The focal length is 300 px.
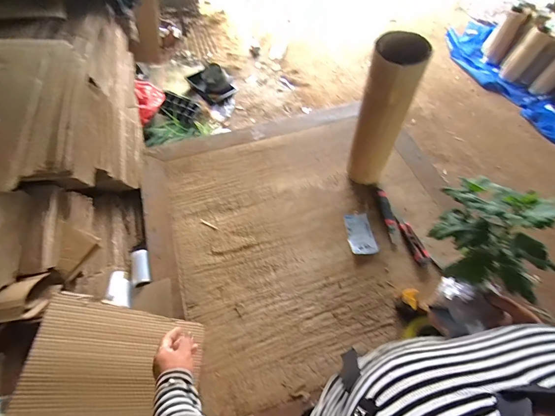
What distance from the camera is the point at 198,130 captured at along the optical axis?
1.806m

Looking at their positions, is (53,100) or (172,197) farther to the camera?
(172,197)

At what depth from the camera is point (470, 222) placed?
1.534 feet

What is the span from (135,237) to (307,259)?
544mm

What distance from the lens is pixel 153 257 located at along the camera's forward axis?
0.870m

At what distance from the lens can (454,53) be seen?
232.2cm

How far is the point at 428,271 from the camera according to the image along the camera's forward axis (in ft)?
2.688

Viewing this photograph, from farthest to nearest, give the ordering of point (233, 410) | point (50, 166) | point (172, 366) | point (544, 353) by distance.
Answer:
point (233, 410) > point (50, 166) > point (172, 366) > point (544, 353)

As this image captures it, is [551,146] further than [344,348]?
Yes

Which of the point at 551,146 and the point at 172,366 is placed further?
the point at 551,146

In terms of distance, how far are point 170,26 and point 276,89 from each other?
85.2 cm

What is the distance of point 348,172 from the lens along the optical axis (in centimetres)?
96.3

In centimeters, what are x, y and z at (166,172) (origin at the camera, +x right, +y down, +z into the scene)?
(-38.2, -12.3, 101.9)

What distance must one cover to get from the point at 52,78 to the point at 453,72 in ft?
8.110

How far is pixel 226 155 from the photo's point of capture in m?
1.066

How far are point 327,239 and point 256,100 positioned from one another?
1.457 metres

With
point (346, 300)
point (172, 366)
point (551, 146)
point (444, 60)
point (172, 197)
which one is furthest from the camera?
point (444, 60)

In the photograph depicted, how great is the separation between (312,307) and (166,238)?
47.0 cm

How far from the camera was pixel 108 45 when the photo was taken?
1130 mm

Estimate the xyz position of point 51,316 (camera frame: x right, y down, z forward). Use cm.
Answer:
(-43.5, 20.9, 57.0)

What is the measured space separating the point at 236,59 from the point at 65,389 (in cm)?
223.8

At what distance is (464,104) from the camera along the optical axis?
1.992 metres

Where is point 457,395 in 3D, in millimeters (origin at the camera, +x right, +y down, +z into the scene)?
(137, 143, 226)
